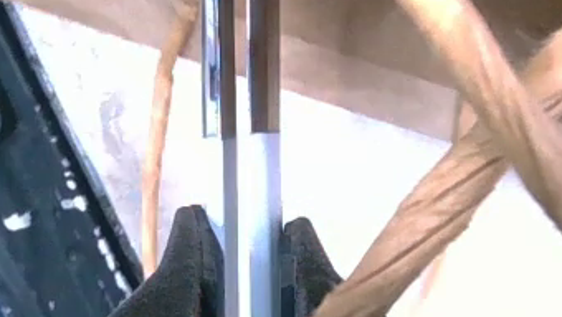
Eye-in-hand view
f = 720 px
I'd like the distance from the camera to the spot at pixel (63, 165). Report lengths in cm.

approximately 28.4cm

Depth of the spot at pixel (138, 96) from the viewer (cm)?

approximately 27.3cm

So how far away from us is the spot at pixel (20, 132) in this picture (cm)?

approximately 28.8cm

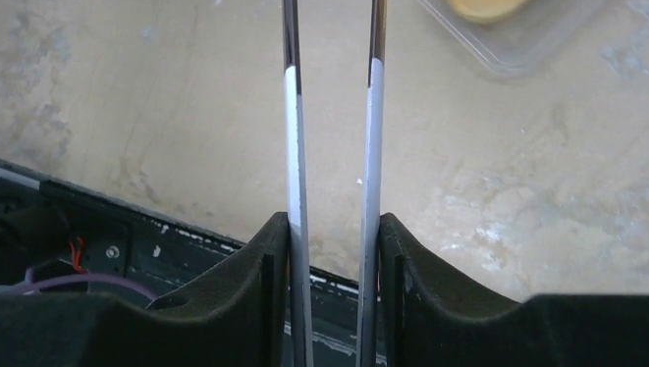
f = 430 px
I'd like the distance from the camera to the spot at pixel (121, 10). Report lengths in cm.

approximately 42.1cm

Depth of the spot at pixel (12, 219) from the viewer (cm)?

approximately 43.9cm

So how far away from us is the spot at pixel (367, 20) in this picture (cm)?

approximately 35.5cm

